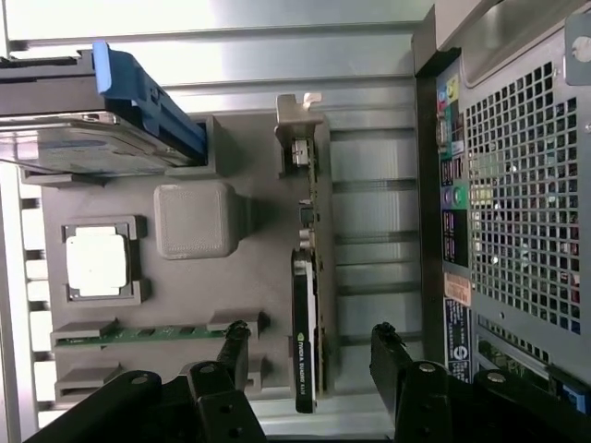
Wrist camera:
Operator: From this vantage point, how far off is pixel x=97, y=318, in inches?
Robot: 10.7 in
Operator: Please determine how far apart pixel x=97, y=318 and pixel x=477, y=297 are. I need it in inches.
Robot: 10.4 in
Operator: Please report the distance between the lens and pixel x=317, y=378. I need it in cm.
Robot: 20.4 cm
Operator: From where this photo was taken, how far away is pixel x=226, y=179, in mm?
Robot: 270 mm
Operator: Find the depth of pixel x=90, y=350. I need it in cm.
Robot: 25.0 cm
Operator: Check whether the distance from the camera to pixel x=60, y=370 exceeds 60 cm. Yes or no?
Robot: no
